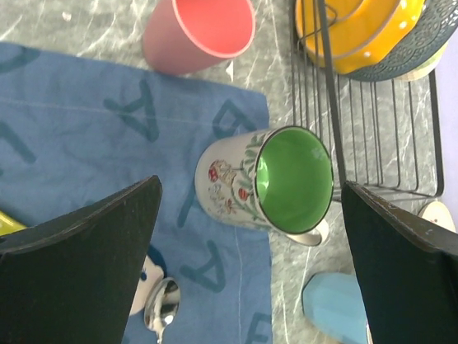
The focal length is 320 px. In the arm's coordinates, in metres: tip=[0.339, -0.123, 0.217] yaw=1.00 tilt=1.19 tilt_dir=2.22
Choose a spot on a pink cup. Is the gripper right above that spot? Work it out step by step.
Pink cup: pixel (202, 22)
Spot straight below the gripper: (119, 195)
Error right in the image ≈ 0.052 m
Error up in the image ≈ 0.173 m
Image right, in the arm's axes = (cos(yaw), sin(yaw)) = (cos(1.00), sin(1.00)) = (0.540, 0.841)
Image up, in the arm's axes = (-sin(yaw), cos(yaw)) = (-0.841, 0.540)
Move = error right * image right + error up * image up = 0.052 * (0.540, 0.841) + 0.173 * (-0.841, 0.540) = (-0.117, 0.137) m
Target = tip + move = (0.339, -0.123) + (-0.117, 0.137) = (0.222, 0.014) m
Distance to move = sqrt((-0.117)^2 + 0.137^2) = 0.180 m
Lined up (within 0.02 m)? 0.180 >= 0.02, so no
